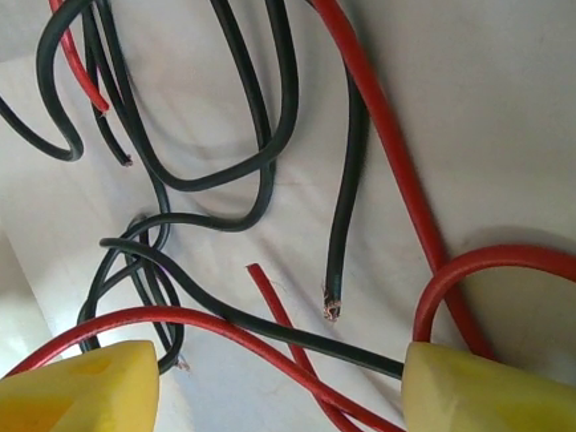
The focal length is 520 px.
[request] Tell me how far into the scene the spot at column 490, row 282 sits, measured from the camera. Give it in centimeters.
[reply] Roughly 8.6 cm.
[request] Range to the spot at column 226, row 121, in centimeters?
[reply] It's 12.5 cm away.
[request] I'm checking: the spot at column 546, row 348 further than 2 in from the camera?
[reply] Yes
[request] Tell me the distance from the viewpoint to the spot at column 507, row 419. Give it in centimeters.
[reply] I'd estimate 6.9 cm.
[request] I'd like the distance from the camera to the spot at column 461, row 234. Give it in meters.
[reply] That's 0.086 m.
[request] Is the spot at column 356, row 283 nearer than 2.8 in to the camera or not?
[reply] No
